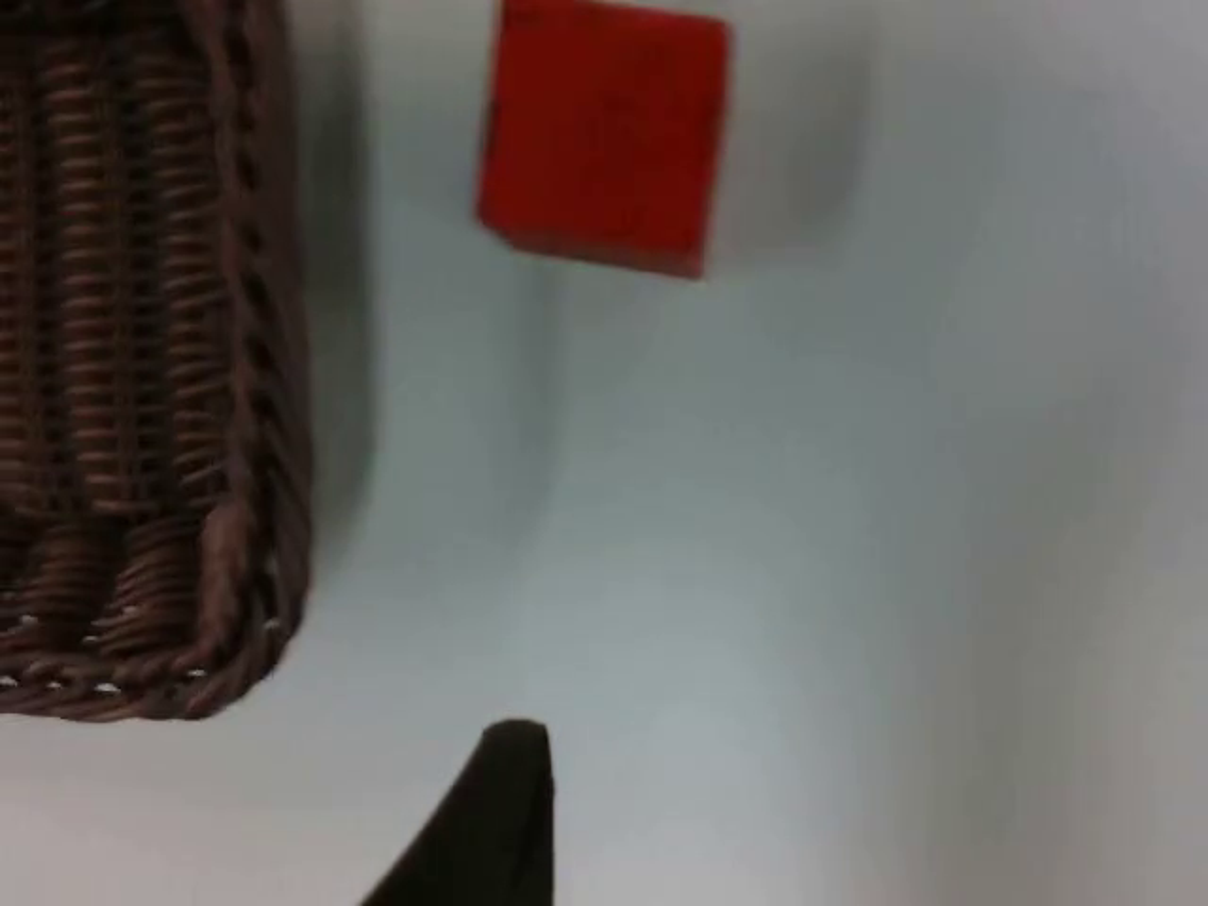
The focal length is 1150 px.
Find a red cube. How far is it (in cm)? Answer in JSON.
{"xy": [601, 151], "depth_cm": 23.2}
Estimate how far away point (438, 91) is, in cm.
28.8
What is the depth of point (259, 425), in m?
0.231
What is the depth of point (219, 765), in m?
0.301
